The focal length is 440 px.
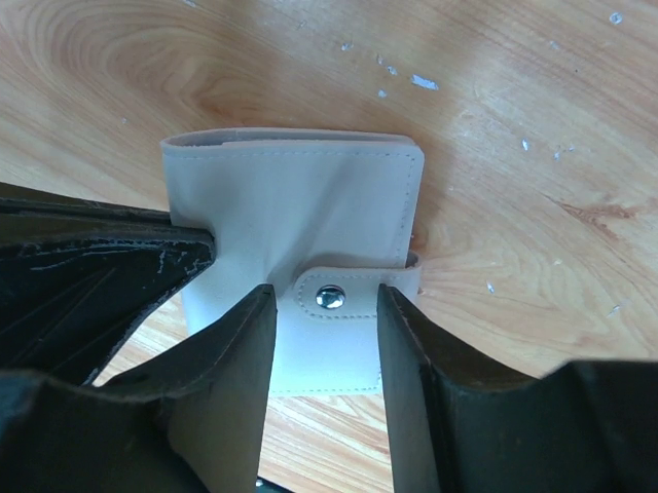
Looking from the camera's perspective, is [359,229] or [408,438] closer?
[408,438]

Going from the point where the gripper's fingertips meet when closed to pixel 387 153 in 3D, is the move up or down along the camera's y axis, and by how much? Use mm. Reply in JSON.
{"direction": "up", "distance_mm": 44}

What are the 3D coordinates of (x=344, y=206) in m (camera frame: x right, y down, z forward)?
(0.005, -0.012, 0.136)

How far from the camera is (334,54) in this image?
0.137 m

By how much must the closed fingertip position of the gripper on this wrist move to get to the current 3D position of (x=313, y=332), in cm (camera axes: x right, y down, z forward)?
(0.1, 1.3, 0.8)

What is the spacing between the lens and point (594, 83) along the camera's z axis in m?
0.130

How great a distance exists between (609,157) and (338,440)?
16.7cm

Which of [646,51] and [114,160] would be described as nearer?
[646,51]

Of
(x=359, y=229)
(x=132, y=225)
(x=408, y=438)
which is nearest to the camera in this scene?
(x=408, y=438)

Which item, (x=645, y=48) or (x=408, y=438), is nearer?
(x=408, y=438)

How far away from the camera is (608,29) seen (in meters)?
0.124

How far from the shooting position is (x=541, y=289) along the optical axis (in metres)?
0.163

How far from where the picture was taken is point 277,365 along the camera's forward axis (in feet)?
0.538

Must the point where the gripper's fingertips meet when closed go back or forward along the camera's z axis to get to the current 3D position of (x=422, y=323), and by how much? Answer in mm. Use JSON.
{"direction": "back", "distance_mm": 43}

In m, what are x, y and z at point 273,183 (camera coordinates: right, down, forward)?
(-0.016, -0.019, 0.130)

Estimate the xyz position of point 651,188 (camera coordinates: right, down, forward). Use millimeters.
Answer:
(104, -19, 141)

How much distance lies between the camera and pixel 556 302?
165mm

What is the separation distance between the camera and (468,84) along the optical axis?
13.5 cm

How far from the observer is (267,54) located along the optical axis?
0.459ft

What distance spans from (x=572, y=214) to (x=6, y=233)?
159mm

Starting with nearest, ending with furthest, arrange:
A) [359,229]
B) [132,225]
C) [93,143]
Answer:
[132,225] < [359,229] < [93,143]

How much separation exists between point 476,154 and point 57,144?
0.153 metres

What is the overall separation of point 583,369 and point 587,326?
0.153 metres

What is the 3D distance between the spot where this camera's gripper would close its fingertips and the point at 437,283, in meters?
0.052

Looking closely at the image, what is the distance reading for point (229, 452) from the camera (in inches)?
3.38

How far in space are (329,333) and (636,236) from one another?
0.110 metres

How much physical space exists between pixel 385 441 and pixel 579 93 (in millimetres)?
167
